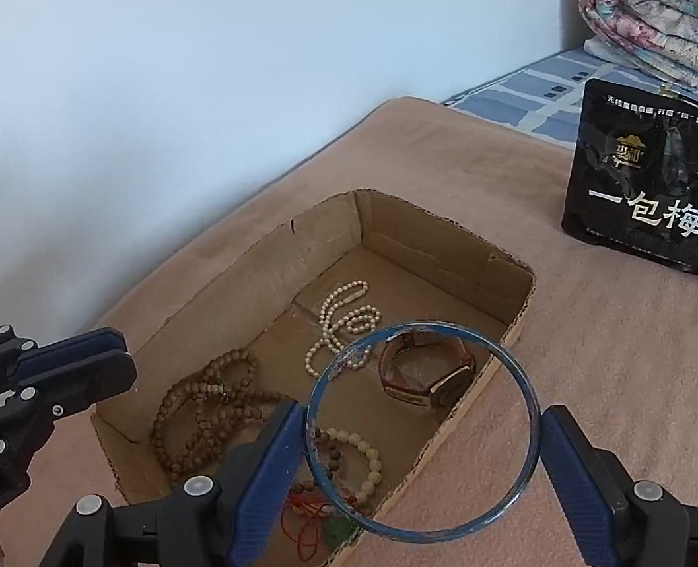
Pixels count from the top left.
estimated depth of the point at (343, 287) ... 31.6 centimeters
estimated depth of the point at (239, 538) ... 6.7 centimeters
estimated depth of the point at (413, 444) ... 22.9 centimeters
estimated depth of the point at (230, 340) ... 29.1 centimeters
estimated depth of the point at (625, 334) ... 25.3 centimeters
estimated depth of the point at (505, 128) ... 47.1 centimeters
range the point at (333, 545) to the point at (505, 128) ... 49.3 centimeters
